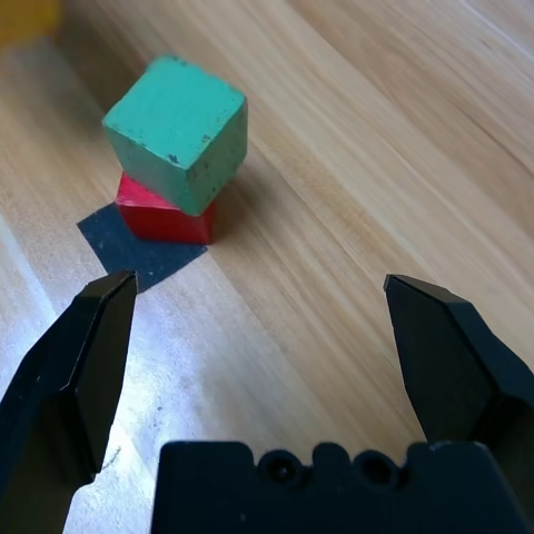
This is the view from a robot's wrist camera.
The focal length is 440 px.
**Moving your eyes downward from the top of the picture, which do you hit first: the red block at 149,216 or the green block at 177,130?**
the green block

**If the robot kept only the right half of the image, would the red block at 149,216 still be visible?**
no

